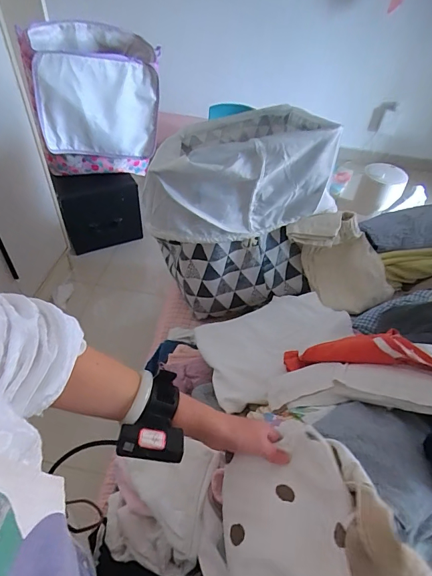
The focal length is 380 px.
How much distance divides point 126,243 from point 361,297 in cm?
127.7

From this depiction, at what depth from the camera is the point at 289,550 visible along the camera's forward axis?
420mm

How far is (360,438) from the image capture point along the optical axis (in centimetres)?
51.6

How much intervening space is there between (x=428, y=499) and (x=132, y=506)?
407mm

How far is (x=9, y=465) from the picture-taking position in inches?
8.75

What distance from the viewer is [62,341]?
1.203 ft

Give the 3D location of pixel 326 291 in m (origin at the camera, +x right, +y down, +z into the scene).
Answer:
(0.278, 0.008, 0.961)

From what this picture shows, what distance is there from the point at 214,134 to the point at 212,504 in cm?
97.9

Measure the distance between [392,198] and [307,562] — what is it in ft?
7.150

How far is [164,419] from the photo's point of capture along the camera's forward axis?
44.6 centimetres

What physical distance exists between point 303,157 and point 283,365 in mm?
425

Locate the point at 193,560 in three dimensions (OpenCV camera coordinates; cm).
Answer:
(-2.9, 35.8, 50.2)

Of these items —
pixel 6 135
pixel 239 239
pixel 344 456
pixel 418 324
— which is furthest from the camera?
pixel 6 135

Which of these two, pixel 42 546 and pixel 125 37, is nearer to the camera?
pixel 42 546

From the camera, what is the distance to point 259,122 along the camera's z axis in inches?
45.67

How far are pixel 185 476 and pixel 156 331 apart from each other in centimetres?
141.3

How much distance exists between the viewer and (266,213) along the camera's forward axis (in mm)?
862

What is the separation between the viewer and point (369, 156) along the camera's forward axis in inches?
102.79

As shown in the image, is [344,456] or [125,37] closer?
[344,456]

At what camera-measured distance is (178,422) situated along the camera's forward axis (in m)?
0.471

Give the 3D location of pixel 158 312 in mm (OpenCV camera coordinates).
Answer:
(-294, 124, 1941)

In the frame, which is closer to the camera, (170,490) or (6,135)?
(170,490)

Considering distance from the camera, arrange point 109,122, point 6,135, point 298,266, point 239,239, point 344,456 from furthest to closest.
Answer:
1. point 109,122
2. point 6,135
3. point 298,266
4. point 239,239
5. point 344,456
